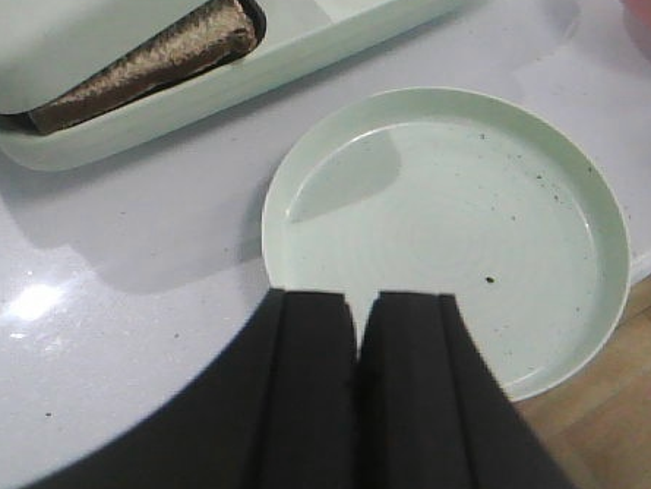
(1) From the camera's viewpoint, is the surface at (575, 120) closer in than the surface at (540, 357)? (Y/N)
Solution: N.
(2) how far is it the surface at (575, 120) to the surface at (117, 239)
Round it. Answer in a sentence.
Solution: My estimate is 27 cm.
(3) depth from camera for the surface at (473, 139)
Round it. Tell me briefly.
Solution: 40 cm from the camera.
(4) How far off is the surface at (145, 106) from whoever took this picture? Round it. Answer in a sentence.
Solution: I'd estimate 35 cm.
